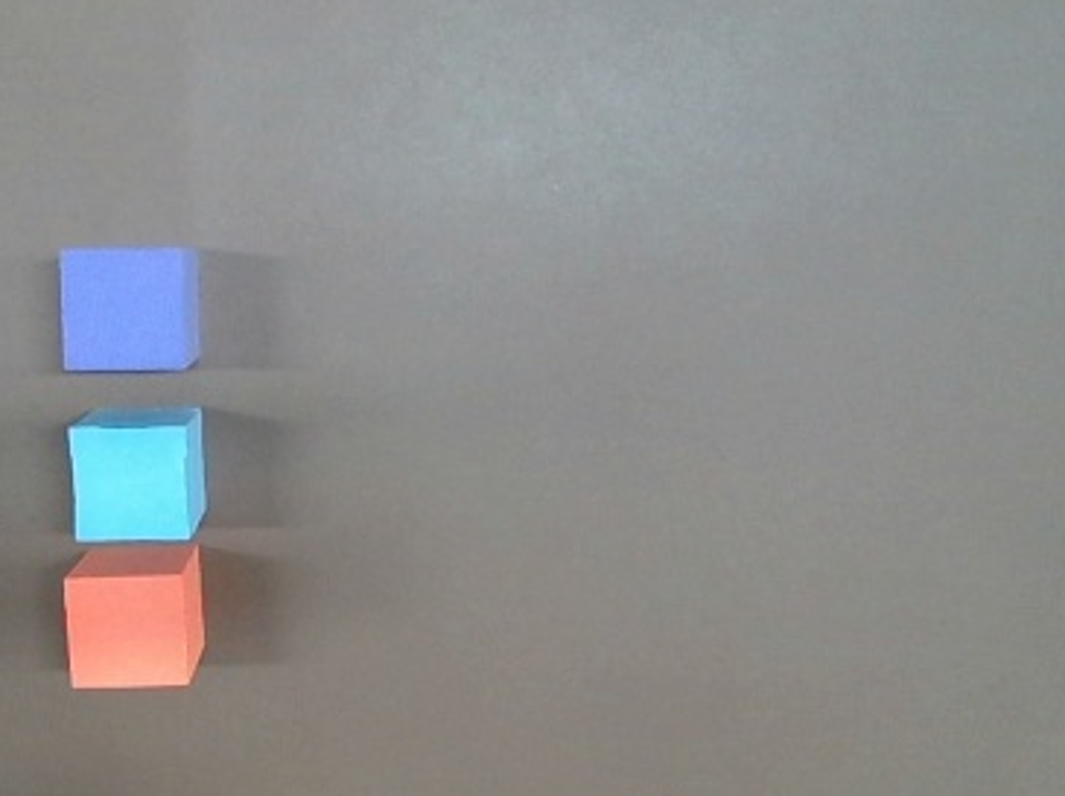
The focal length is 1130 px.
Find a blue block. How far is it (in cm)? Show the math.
Location: (138, 462)
Opposite edges: (74, 475), (202, 475)
Apparent size = 202 - 74 = 128 px
Physical size ≈ 6.5 cm
Depth = focal length * physical size / apparent size = 1130 * 6.5 / 128 = 57.4 cm
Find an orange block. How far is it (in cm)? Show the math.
Location: (132, 599)
Opposite edges: (68, 616), (202, 616)
Apparent size = 202 - 68 = 134 px
Physical size ≈ 6.9 cm
Depth = focal length * physical size / apparent size = 1130 * 6.9 / 134 = 58.2 cm
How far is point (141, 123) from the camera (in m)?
0.60
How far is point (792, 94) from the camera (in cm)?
59.4
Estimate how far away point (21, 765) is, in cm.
66.2
